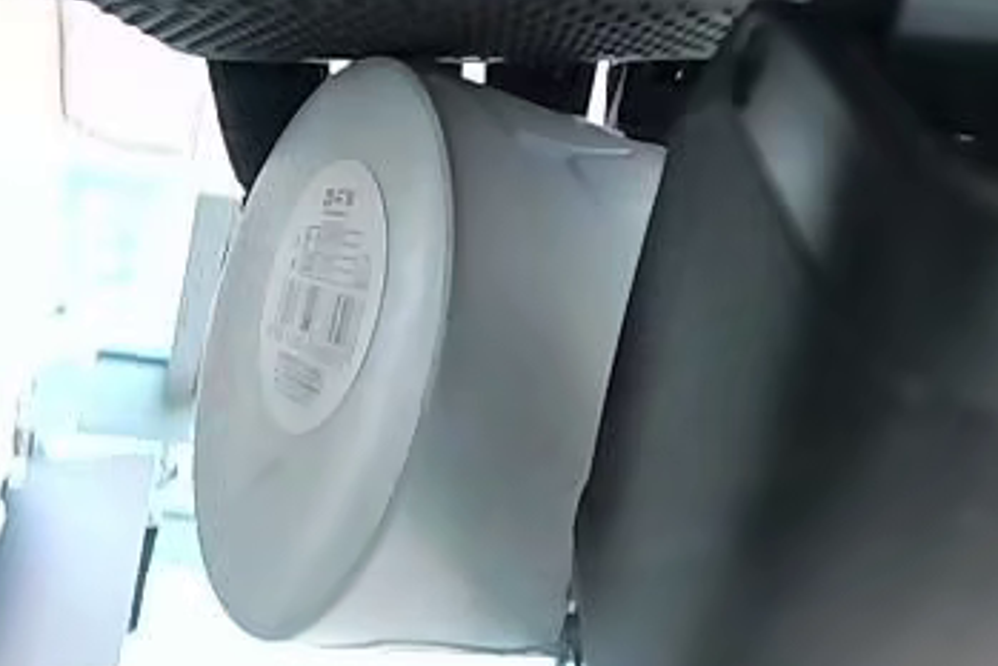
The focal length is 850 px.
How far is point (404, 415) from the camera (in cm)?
7.8
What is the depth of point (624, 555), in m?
0.063
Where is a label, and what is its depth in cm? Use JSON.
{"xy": [327, 281], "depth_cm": 9.4}
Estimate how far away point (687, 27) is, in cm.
7.6
